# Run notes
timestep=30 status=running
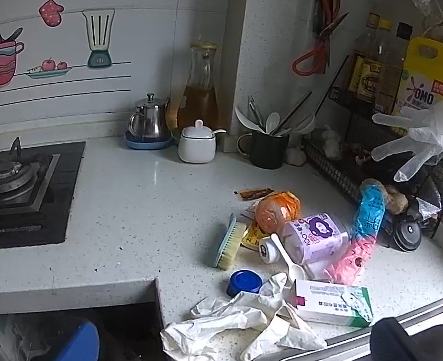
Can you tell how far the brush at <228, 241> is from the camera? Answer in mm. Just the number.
447
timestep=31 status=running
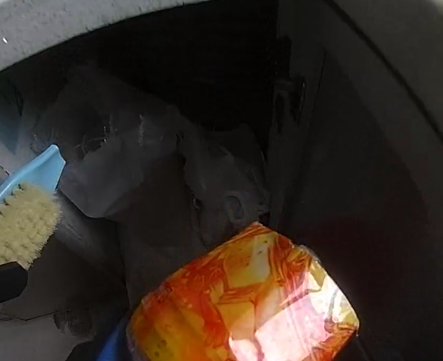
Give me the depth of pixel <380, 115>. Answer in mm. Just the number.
172
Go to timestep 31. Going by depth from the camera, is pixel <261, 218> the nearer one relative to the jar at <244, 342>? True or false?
False.
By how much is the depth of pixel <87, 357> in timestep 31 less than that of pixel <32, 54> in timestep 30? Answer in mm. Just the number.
621
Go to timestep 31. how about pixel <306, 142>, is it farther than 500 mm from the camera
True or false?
False.
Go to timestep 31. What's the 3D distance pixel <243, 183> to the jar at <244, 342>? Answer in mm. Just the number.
496
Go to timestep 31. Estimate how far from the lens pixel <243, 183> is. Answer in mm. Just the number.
564
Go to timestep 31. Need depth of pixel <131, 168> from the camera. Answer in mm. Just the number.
413
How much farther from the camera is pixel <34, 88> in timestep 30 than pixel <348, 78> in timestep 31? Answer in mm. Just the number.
539
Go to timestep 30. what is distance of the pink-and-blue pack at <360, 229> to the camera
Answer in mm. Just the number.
473
